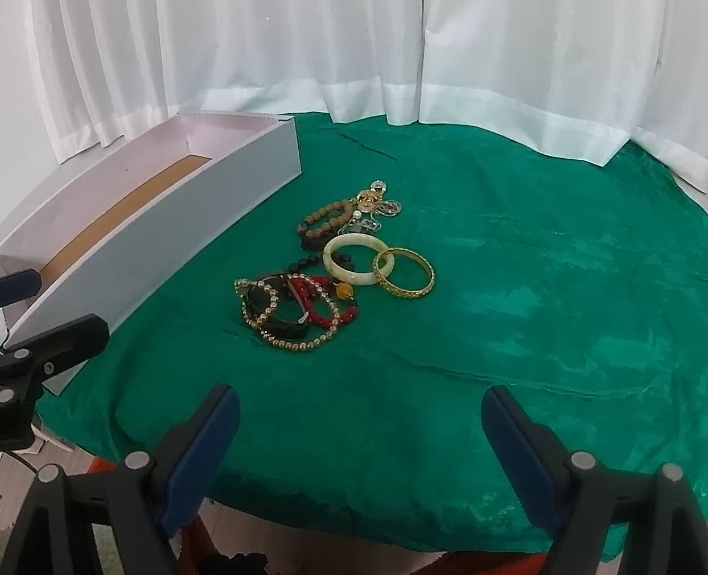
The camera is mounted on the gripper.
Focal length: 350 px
point x=490, y=44 z-depth (cm) = 50.6
Euclidean point x=210, y=375–point x=333, y=338 (cm) = 11.7
point x=138, y=413 depth value (cm) = 26.2
point x=138, y=413 distance from point x=248, y=182 (cm) = 32.3
